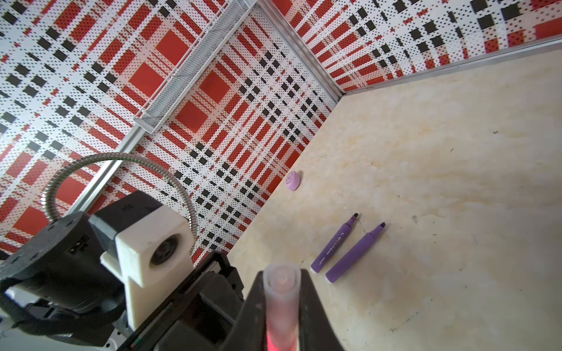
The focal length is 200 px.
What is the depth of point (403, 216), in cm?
28.5
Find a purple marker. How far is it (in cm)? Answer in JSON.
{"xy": [367, 240], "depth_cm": 29.4}
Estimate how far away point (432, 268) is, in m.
0.23
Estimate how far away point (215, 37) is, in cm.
55.3
